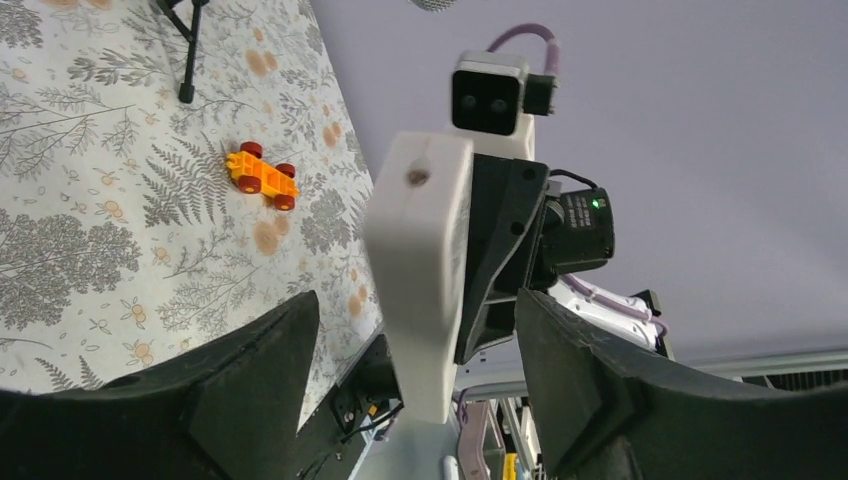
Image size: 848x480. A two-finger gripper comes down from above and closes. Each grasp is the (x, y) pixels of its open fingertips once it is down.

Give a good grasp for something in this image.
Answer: [[244, 200], [271, 161]]

